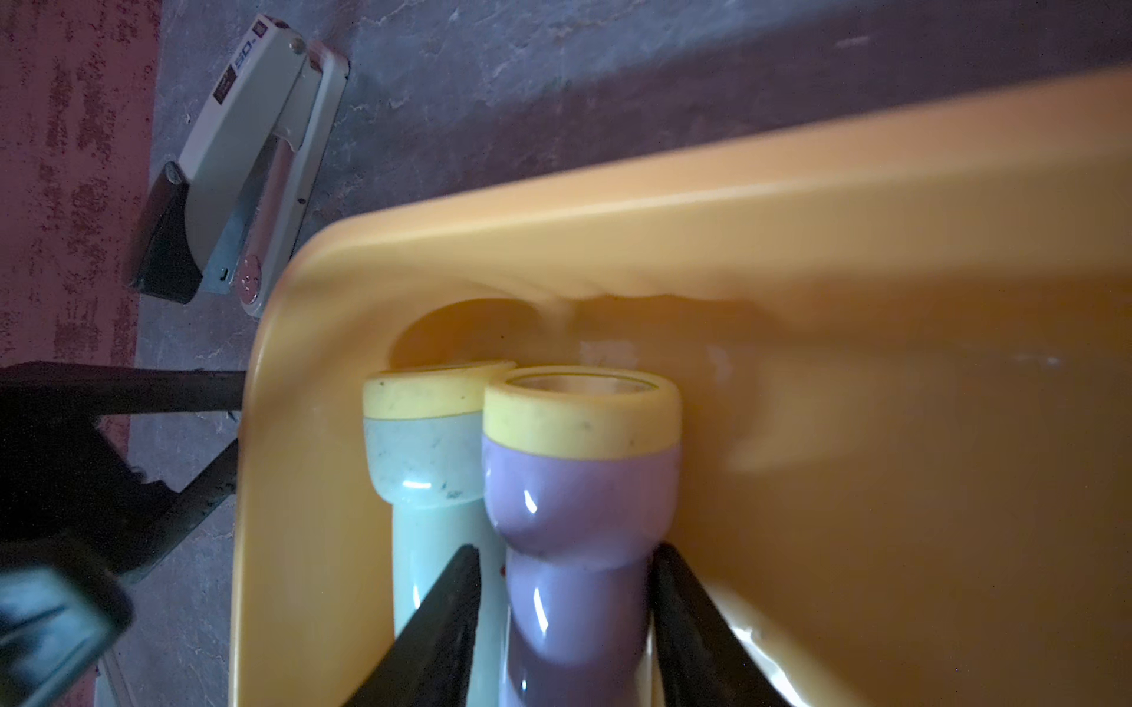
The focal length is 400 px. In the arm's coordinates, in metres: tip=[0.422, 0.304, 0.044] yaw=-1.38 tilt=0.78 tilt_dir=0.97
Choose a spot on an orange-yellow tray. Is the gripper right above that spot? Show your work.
Orange-yellow tray: pixel (914, 499)
Where the gripper would land: (561, 572)
Gap right in the picture ≈ 0.068 m
Gap up in the picture ≈ 0.023 m
Picture right, in the arm's axes = (cos(yaw), sin(yaw)) = (cos(-1.38), sin(-1.38)) = (0.190, -0.982)
Picture up, in the arm's axes = (-sin(yaw), cos(yaw)) = (0.982, 0.190)
Move = gap right × picture right + gap up × picture up = 0.068 × (0.190, -0.982) + 0.023 × (0.982, 0.190) = (0.036, -0.062) m
New position = tip + move = (0.422, 0.304) + (0.036, -0.062) = (0.458, 0.242) m
Distance to move = √(0.036² + (-0.062)²) = 0.072 m
Lined up (within 0.02 m)? 0.072 ≥ 0.02, so no
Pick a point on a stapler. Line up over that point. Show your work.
Stapler: pixel (226, 204)
Where the gripper would land: (561, 572)
Gap right in the picture ≈ -0.198 m
Gap up in the picture ≈ 0.123 m
Picture right, in the arm's axes = (cos(yaw), sin(yaw)) = (cos(-1.38), sin(-1.38)) = (0.190, -0.982)
Picture up, in the arm's axes = (-sin(yaw), cos(yaw)) = (0.982, 0.190)
Move = gap right × picture right + gap up × picture up = -0.198 × (0.190, -0.982) + 0.123 × (0.982, 0.190) = (0.083, 0.218) m
New position = tip + move = (0.422, 0.304) + (0.083, 0.218) = (0.505, 0.522) m
Distance to move = √(0.083² + 0.218²) = 0.233 m
Already lined up (within 0.02 m)? 0.233 ≥ 0.02, so no
